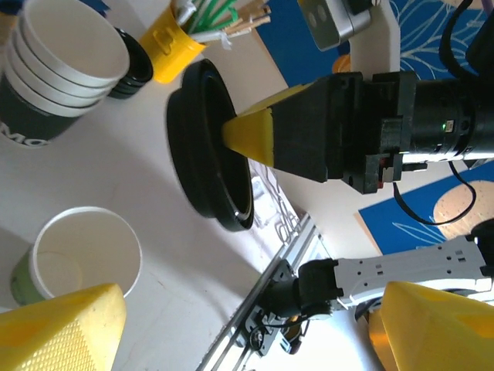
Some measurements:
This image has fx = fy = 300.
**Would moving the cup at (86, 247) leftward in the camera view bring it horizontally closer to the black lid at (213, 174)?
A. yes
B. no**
B

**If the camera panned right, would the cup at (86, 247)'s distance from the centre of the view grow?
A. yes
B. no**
A

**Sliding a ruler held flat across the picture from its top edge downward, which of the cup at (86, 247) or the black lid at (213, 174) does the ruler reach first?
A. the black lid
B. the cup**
A

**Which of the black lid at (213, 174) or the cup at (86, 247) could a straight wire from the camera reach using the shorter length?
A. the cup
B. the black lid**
B

